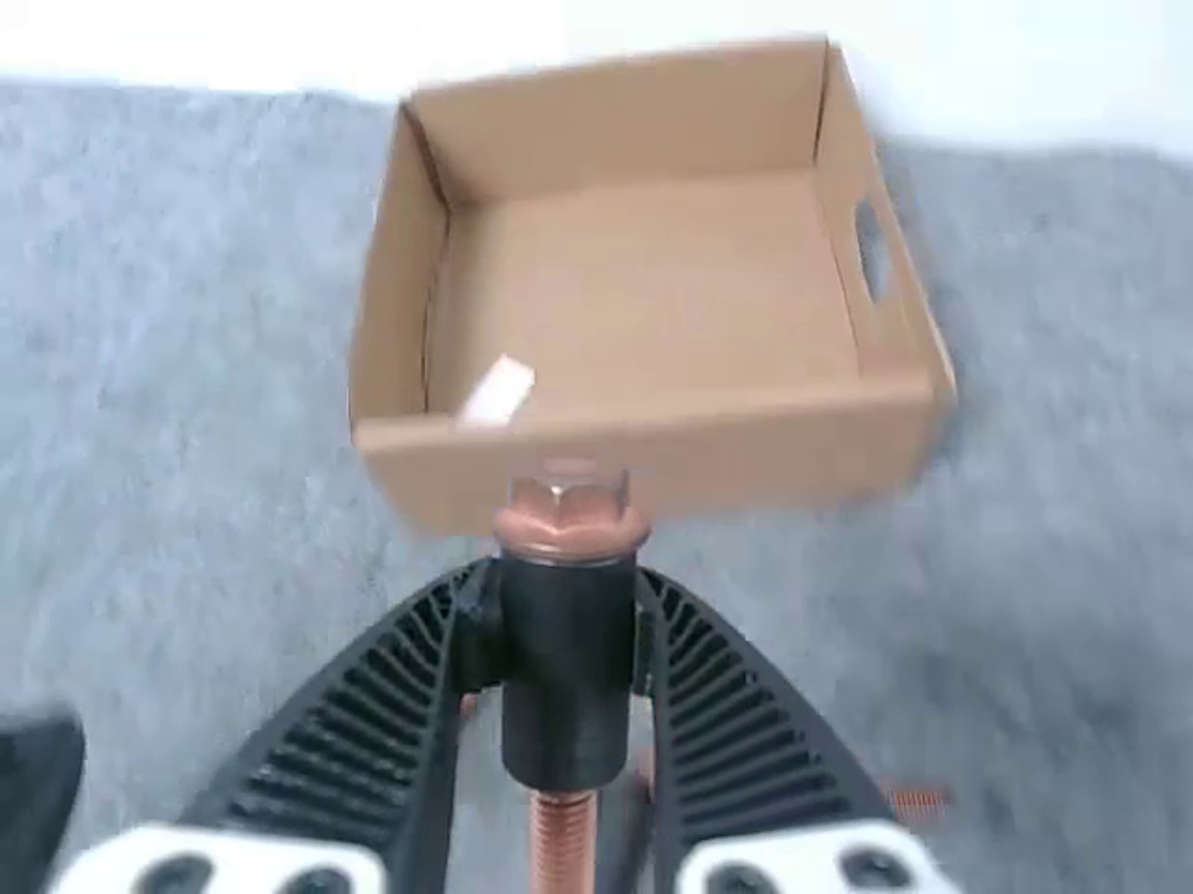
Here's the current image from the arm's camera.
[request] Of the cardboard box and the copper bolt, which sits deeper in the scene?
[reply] the cardboard box
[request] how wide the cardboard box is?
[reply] Around 19.9 cm, I'd say.
